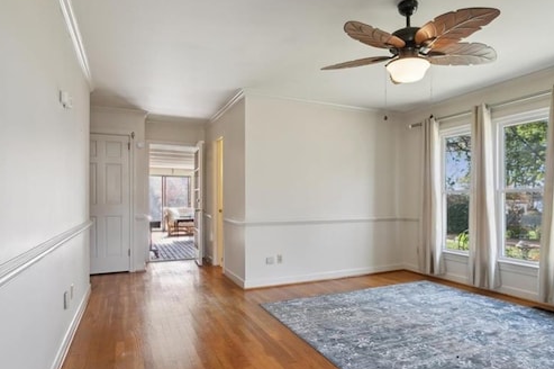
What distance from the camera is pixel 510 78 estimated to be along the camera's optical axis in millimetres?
3922

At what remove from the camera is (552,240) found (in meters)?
3.41

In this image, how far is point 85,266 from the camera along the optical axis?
420 centimetres

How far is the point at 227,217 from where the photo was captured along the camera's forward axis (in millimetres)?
5323

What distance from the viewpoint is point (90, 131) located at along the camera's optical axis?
18.1ft

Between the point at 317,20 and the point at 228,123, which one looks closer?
the point at 317,20

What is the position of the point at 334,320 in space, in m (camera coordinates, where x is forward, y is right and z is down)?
(3.27, 0.55, 1.29)

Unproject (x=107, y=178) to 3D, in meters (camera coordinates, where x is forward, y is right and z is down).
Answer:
(5.59, -2.54, -0.08)

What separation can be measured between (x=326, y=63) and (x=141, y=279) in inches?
153

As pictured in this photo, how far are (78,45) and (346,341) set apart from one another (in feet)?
11.2

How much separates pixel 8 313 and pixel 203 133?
18.0ft

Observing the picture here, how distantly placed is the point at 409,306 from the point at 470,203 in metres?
1.73

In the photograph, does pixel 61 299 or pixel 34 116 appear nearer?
pixel 34 116

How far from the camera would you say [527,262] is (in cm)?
386

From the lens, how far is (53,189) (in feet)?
7.97

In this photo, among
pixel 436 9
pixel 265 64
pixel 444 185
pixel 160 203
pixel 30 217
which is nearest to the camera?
pixel 30 217

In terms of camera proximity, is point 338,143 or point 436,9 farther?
point 338,143

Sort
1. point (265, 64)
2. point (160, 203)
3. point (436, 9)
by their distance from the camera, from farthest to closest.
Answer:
1. point (160, 203)
2. point (265, 64)
3. point (436, 9)

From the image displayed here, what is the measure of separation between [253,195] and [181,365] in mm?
2460

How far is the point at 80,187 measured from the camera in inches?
147

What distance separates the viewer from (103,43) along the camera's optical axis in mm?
3302

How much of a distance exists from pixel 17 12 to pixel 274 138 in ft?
10.6

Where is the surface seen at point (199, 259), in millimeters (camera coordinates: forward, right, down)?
(6374, -1361, 1340)
